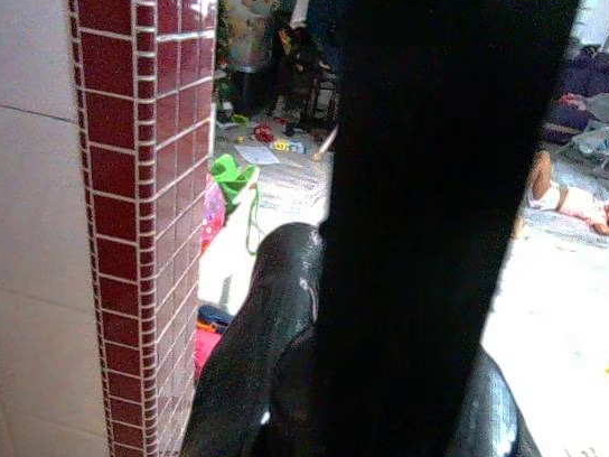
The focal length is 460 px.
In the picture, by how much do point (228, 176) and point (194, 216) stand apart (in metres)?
0.491

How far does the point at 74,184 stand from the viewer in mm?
454

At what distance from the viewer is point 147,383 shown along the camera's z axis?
22.33 inches

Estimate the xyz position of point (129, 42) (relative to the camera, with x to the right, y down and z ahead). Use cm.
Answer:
(-14.3, -15.2, 37.3)

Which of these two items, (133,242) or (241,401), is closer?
(241,401)

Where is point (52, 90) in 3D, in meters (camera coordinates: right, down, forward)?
(-0.228, -0.125, 0.412)

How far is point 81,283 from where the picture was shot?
0.516 metres

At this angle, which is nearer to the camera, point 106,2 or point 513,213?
point 513,213

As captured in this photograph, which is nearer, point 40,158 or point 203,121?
point 40,158

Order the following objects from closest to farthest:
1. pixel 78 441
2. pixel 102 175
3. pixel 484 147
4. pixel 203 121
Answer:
1. pixel 484 147
2. pixel 102 175
3. pixel 203 121
4. pixel 78 441

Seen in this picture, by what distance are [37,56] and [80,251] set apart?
0.199m

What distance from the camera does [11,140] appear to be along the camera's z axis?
44.8 cm

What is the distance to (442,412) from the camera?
57mm

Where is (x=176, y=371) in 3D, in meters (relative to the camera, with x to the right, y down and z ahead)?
(-0.187, 0.208, 0.656)

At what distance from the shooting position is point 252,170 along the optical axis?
1041 millimetres

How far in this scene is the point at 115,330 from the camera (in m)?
0.531

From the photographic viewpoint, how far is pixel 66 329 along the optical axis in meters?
0.559

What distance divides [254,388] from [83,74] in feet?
1.331

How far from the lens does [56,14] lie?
37.9cm

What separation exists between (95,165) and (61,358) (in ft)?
1.000

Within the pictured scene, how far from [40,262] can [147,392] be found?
0.679 feet

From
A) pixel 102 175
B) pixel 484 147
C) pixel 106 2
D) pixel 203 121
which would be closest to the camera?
pixel 484 147

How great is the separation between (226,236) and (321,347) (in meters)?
0.919
